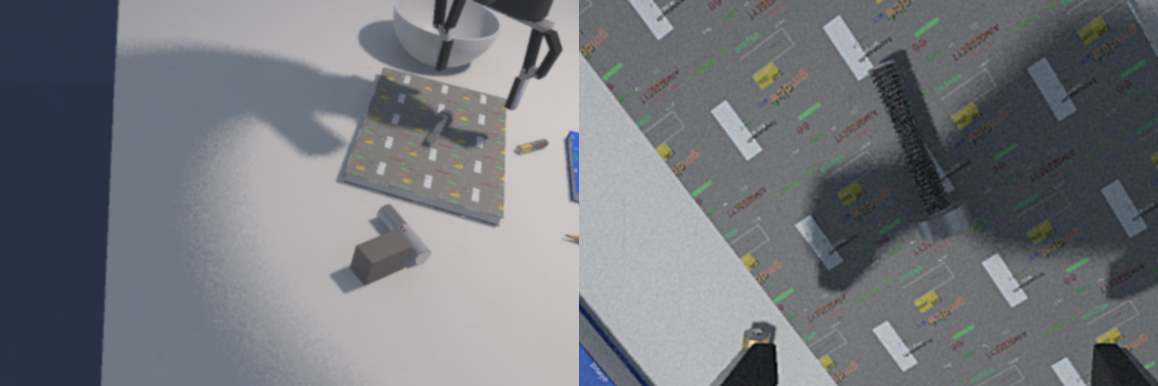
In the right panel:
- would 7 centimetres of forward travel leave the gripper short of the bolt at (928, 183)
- no
